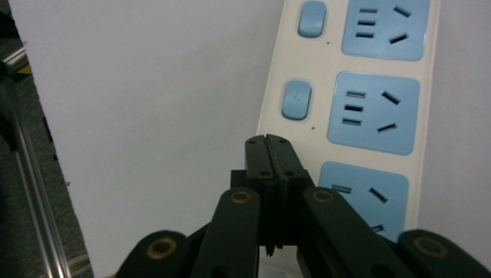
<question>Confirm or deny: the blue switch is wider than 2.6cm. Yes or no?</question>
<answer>no</answer>
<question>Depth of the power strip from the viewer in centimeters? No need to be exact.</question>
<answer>11</answer>
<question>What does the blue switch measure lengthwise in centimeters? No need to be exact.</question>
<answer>2</answer>
